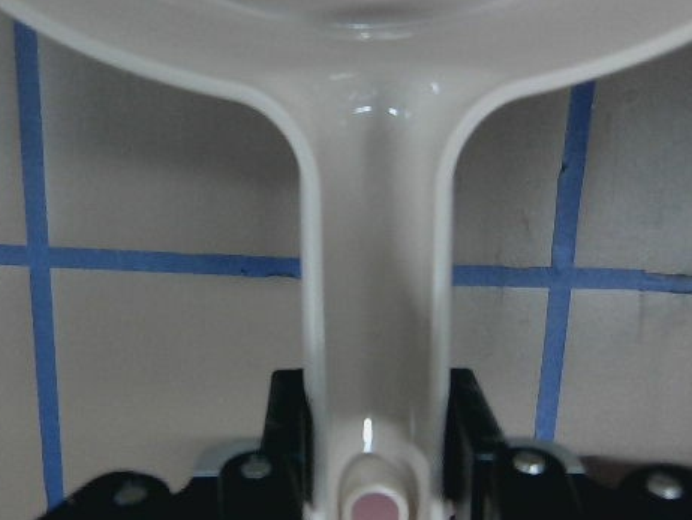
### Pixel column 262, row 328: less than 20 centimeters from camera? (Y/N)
N.

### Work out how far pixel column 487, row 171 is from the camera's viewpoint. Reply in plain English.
Its depth is about 30.7 centimeters.

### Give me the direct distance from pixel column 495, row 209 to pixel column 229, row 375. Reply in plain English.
Best guess: 14.5 centimeters.

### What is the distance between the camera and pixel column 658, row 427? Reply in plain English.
Depth: 34.2 centimeters.

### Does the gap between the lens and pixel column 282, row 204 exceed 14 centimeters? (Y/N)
Y.

